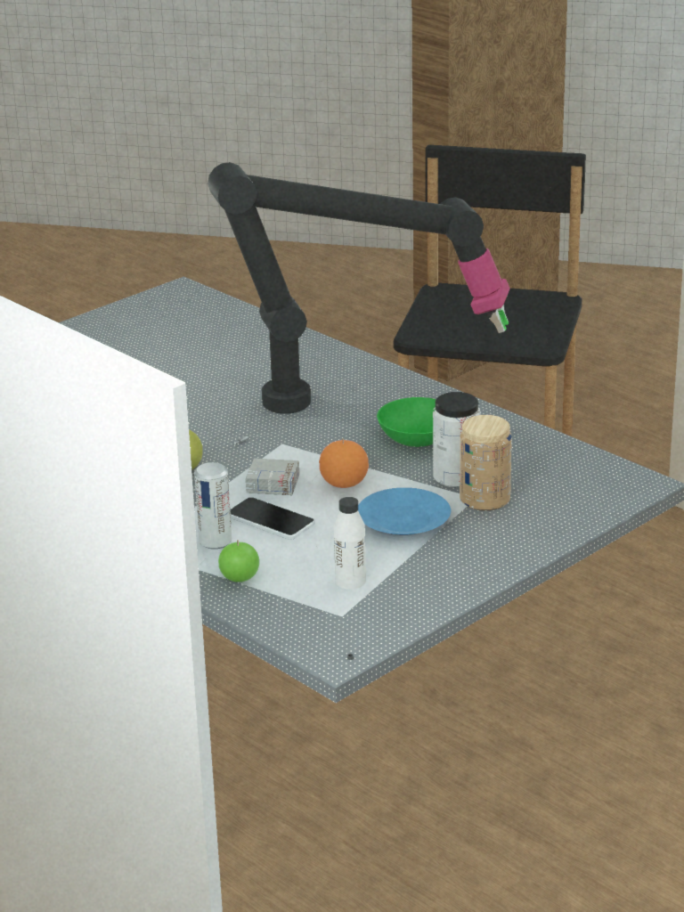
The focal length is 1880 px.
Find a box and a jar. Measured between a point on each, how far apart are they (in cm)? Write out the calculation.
Box: pixel (272, 476), depth: about 317.2 cm
Jar: pixel (485, 462), depth: about 306.2 cm
Offset across the image: about 35.1 cm
Depth offset = 317.2 - 306.2 = 11.0 cm
Straight-line distance = sqrt(offset across the image^2 + depth offset^2) = sqrt(35.1^2 + 11.0^2) = 36.8 cm
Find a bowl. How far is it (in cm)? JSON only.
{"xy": [408, 420], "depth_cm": 338.0}
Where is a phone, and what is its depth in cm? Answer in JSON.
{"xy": [271, 518], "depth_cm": 308.9}
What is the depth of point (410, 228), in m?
3.405
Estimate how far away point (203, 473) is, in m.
2.968
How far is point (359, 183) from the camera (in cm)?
650.1
